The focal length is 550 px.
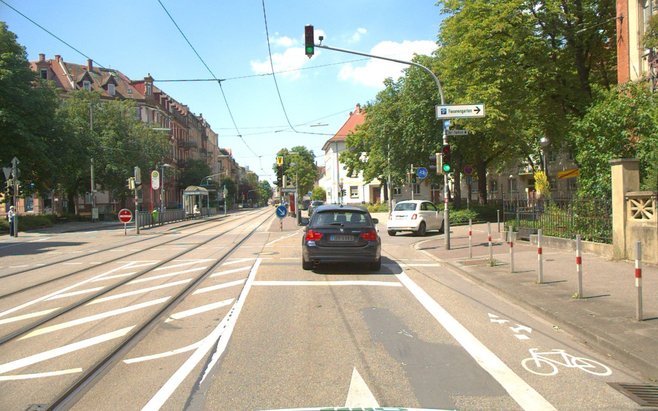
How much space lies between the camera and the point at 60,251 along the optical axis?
19.7 metres

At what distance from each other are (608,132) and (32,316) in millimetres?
12180

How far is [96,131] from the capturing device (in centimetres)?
5483

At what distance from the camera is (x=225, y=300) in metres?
8.41

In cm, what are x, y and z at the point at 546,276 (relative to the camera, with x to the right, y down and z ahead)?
(379, 127, 989)

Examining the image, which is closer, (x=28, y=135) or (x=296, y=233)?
(x=296, y=233)

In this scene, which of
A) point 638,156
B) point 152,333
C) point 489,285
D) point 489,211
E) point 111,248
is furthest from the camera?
point 489,211

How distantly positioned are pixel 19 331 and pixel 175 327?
6.02 feet

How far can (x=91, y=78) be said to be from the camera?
7861 centimetres

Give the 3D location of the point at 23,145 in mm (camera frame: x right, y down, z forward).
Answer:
(-20043, -3485, 35715)

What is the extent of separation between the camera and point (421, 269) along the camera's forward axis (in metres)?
12.4

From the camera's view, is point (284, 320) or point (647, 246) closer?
point (284, 320)

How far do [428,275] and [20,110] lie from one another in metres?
36.7

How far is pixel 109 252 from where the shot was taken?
18.0 m

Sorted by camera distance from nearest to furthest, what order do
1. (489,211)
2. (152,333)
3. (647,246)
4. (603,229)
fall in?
(152,333) → (647,246) → (603,229) → (489,211)

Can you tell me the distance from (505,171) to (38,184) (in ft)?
172

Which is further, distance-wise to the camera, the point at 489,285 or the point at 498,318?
the point at 489,285

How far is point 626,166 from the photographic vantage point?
38.5 ft

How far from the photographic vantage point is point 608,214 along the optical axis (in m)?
12.7

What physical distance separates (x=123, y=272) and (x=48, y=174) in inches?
1424

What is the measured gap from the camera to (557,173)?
27.2 m

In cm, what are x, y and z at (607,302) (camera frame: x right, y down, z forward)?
(370, 130, 751)

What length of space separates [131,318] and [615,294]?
6786 millimetres
